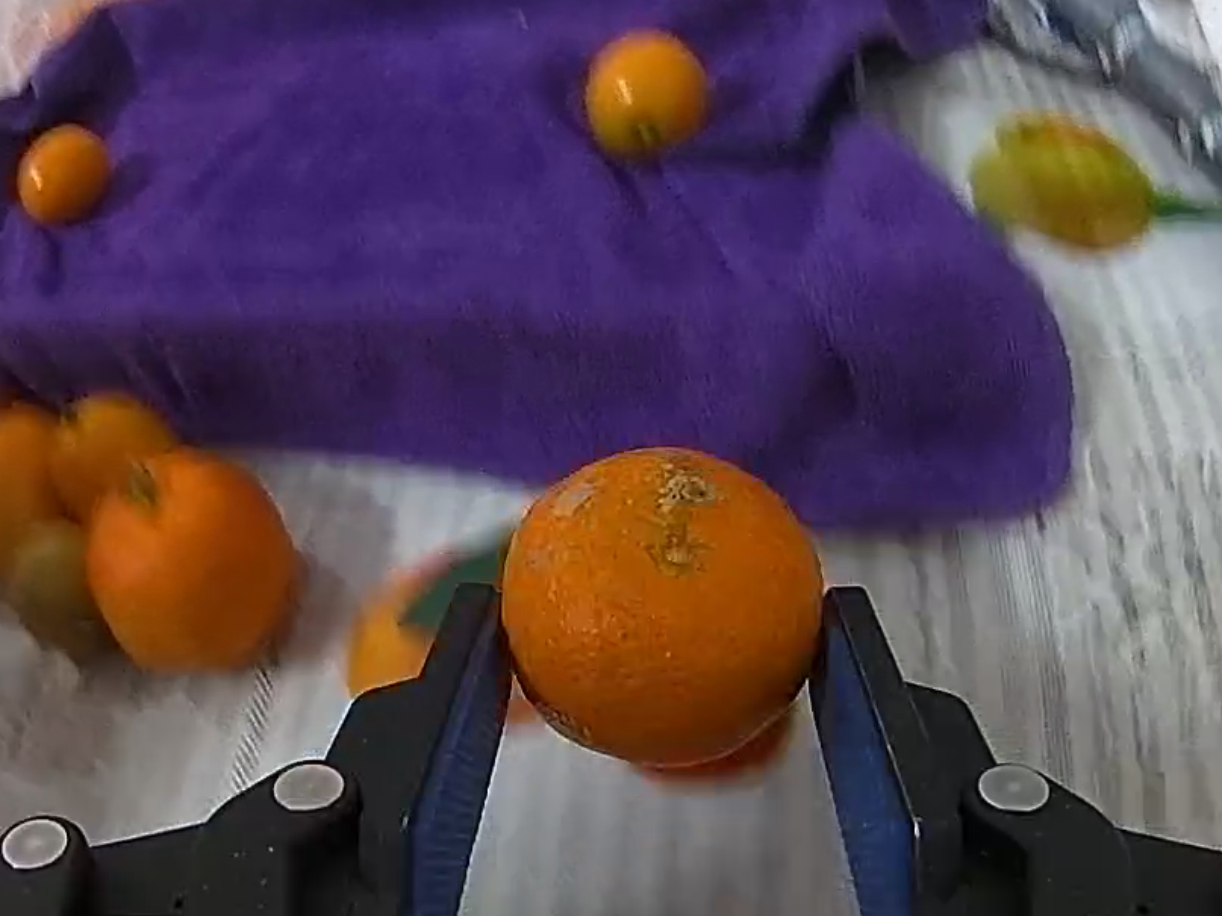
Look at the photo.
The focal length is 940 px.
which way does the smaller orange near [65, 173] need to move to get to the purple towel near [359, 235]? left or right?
Right.
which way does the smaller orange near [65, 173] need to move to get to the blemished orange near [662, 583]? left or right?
Right.
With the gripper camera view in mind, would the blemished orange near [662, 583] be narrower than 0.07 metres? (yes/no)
Yes.
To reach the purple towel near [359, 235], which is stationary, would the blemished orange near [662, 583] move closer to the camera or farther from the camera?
Farther.
